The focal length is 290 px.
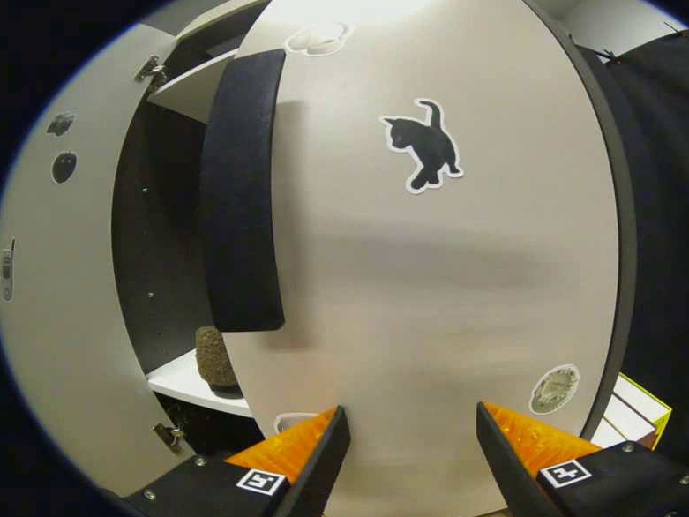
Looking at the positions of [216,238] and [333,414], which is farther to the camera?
[333,414]

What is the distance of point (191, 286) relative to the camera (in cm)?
44.5

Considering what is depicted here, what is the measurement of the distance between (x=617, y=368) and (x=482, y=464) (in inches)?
5.80

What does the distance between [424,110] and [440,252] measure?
3.70 inches

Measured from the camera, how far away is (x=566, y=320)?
0.444 ft

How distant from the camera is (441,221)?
140 millimetres

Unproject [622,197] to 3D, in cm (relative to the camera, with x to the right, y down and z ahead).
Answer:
(19.2, -5.7, 12.3)

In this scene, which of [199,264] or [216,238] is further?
[199,264]

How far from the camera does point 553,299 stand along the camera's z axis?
0.136m

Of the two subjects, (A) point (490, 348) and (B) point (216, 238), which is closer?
(B) point (216, 238)

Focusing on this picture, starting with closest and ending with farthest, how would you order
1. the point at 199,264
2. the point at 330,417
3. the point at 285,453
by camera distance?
the point at 285,453 → the point at 330,417 → the point at 199,264

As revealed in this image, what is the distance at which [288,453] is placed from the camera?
0.092m

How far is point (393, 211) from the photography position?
0.142 metres

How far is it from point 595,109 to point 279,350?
298 mm

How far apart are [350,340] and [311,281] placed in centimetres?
4.2

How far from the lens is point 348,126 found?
0.463ft

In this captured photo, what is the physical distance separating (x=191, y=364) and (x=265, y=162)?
0.383m

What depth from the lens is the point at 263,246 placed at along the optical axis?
0.374ft

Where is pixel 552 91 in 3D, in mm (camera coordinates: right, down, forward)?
(136, -143, 125)

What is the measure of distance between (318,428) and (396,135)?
0.181 metres

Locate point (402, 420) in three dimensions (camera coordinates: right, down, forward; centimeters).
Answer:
(3.2, 11.7, 15.0)

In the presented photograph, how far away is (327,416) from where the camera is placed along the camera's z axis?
0.451 feet

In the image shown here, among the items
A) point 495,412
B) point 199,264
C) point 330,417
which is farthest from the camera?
point 199,264
